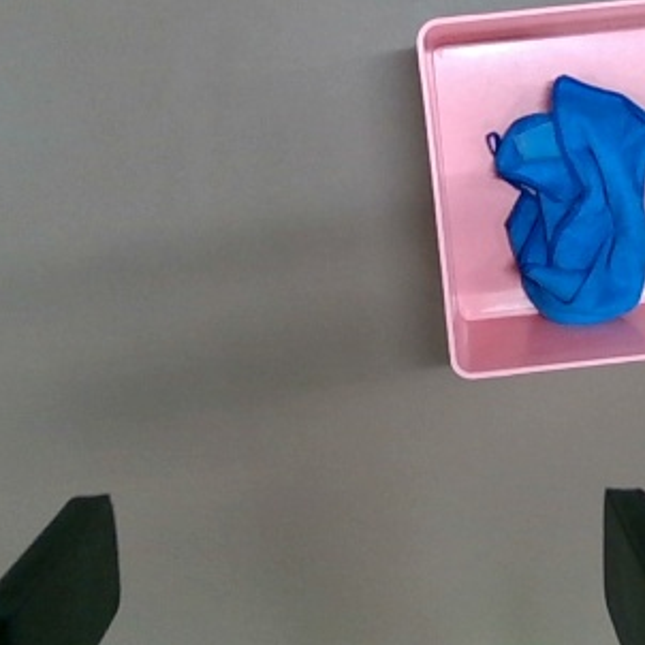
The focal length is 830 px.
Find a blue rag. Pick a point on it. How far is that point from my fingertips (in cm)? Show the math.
Where the fingertips would meet: at (361, 507), depth ≈ 16.4 cm
Blue rag: at (577, 159), depth ≈ 61.6 cm
Ahead = object depth − fingertip depth = 61.6 − 16.4 = 45.2 cm
Right of the fingertips ≈ 13.2 cm
Down from the fingertips ≈ -9.5 cm
Distance = √(ahead² + right² + down²) = √(45.2² + 13.2² + (-9.5)²) = 48.0 cm
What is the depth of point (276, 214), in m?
0.647
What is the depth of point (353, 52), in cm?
62.6
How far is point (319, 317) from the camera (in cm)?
66.0
